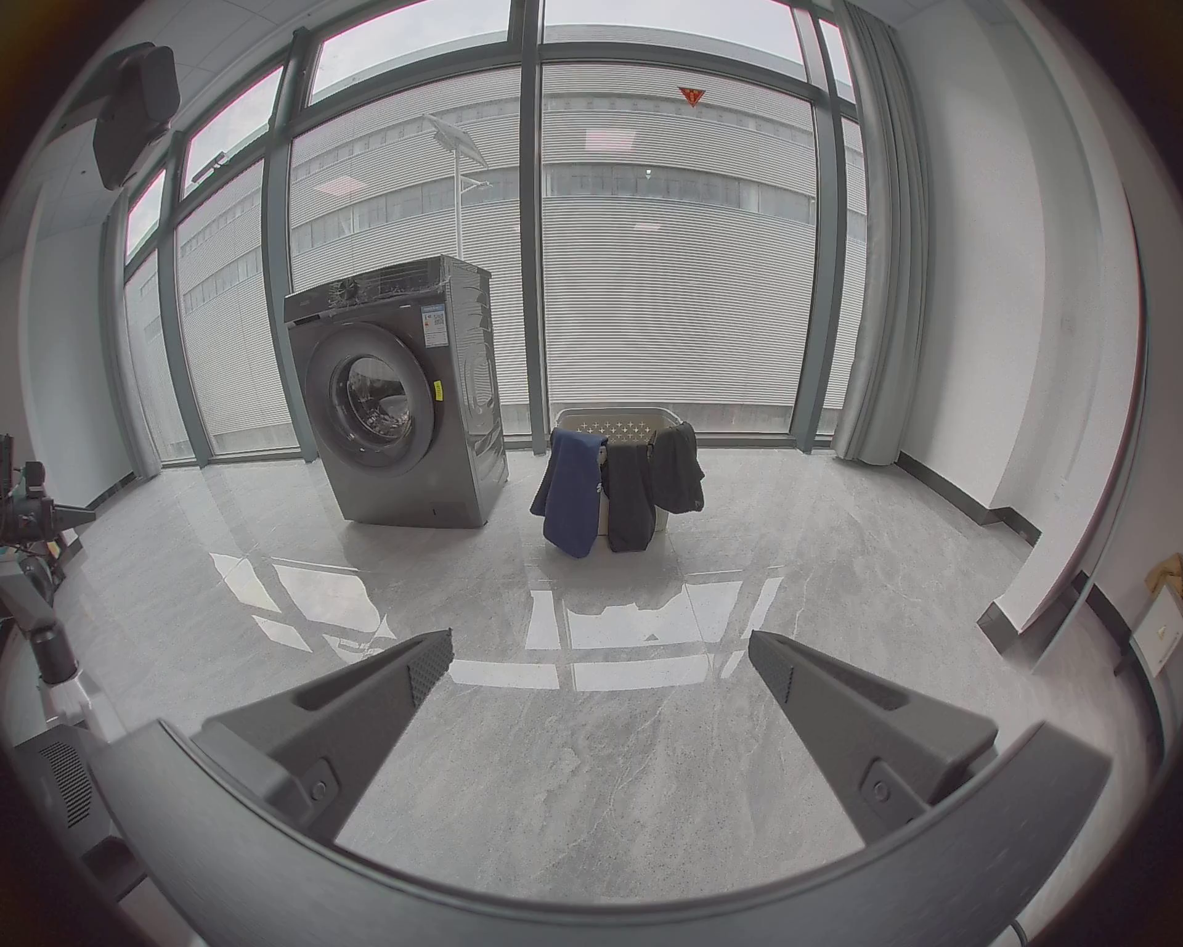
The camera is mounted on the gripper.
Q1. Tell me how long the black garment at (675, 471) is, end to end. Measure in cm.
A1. 24 cm

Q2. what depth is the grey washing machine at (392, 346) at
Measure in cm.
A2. 73 cm

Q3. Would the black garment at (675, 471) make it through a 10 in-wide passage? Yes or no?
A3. yes

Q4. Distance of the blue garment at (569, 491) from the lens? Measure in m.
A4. 0.86 m

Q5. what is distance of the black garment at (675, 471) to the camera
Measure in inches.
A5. 34 in

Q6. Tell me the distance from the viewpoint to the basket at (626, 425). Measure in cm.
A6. 110 cm

